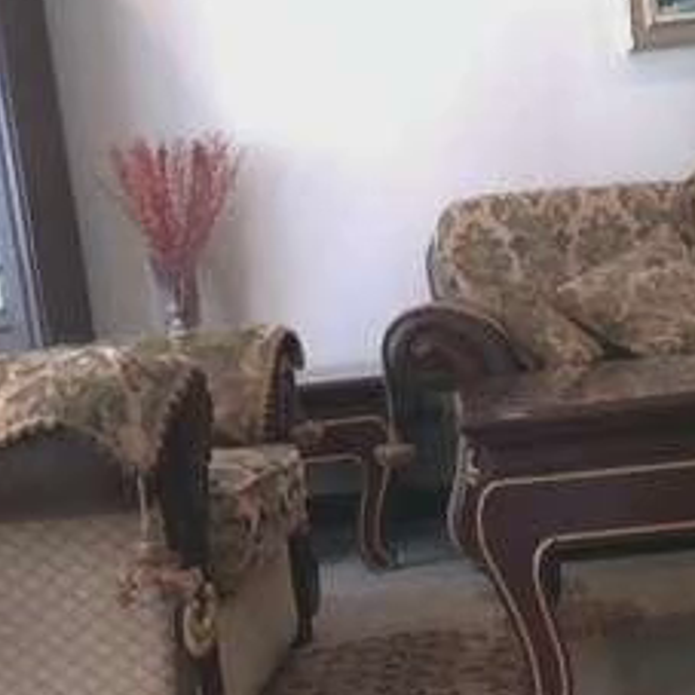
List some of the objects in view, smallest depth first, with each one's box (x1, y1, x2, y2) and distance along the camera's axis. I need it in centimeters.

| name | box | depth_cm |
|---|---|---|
| floral throw pillow | [456, 285, 603, 367] | 302.0 |
| small wooden side table | [294, 370, 413, 569] | 303.2 |
| glass vase | [150, 266, 202, 337] | 364.7 |
| red dried flower | [110, 132, 242, 282] | 369.3 |

